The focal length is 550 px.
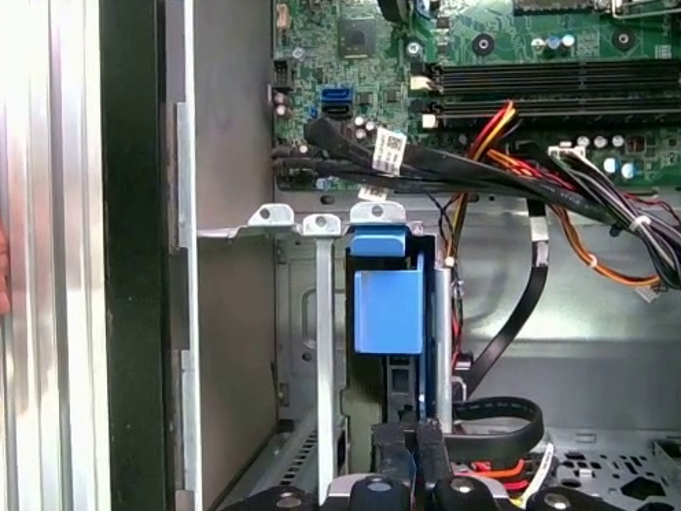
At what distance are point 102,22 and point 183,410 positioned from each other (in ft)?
0.396

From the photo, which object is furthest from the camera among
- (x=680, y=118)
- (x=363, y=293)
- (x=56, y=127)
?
(x=56, y=127)

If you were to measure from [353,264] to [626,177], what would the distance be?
186 millimetres

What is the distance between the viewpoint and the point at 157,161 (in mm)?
164

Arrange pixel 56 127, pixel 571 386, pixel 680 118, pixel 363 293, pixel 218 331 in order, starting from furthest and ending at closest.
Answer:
pixel 56 127, pixel 571 386, pixel 680 118, pixel 218 331, pixel 363 293

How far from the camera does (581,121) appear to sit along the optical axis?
0.895 feet

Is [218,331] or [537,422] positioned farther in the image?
[218,331]

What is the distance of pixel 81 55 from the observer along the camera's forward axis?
13.98 inches

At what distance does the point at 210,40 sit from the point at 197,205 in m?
0.100

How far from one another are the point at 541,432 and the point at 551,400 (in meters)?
0.152

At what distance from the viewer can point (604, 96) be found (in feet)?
0.909

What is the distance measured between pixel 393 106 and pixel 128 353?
0.654ft

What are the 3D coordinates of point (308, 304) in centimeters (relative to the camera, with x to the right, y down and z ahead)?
(-1.9, 2.9, 33.5)

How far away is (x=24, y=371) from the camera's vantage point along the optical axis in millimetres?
379

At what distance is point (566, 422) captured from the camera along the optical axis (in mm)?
315

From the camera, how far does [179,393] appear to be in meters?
0.174

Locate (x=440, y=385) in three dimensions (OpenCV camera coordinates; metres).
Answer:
(0.033, 0.043, 0.181)

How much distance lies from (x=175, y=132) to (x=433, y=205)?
0.154m

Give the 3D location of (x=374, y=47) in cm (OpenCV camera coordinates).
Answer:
(1.9, -11.8, 30.3)

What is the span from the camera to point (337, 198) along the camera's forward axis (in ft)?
1.056

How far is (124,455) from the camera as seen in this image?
17.2cm

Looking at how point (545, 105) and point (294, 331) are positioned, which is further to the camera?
point (294, 331)

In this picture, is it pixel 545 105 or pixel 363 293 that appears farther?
pixel 545 105
